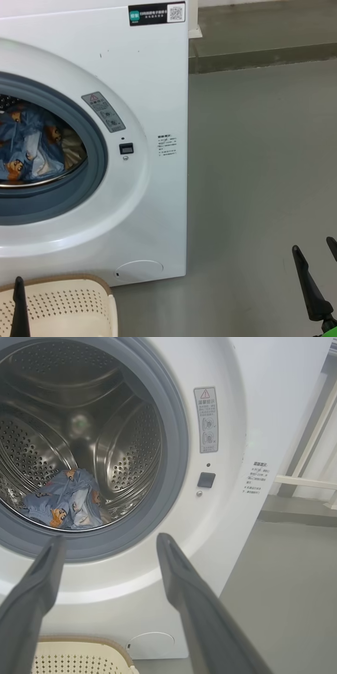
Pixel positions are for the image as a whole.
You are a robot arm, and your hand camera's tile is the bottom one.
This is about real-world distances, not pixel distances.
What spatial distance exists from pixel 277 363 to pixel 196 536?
241 mm

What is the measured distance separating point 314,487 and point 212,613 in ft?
6.02

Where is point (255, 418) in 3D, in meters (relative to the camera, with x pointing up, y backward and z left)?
(0.103, -0.292, -0.100)

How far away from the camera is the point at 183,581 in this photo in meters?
0.08

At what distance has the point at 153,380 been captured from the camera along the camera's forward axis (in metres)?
0.25

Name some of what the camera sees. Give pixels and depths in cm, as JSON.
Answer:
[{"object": "washing machine", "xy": [266, 384], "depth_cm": 27.5}]

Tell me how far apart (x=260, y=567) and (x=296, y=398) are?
2.661 feet

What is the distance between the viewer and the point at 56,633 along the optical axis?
38.9 centimetres

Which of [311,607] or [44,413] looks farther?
[311,607]

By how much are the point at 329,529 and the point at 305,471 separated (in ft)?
1.19

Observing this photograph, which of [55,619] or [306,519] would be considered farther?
[306,519]

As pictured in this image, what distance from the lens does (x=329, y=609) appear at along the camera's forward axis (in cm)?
85.7

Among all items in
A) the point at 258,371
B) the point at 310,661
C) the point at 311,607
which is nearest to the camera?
the point at 258,371

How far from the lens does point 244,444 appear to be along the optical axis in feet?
1.00

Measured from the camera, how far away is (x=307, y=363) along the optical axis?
277mm

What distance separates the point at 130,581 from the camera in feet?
1.27

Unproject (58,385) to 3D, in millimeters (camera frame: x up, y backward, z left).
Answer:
(275, -470, 245)

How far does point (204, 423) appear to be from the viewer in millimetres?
294
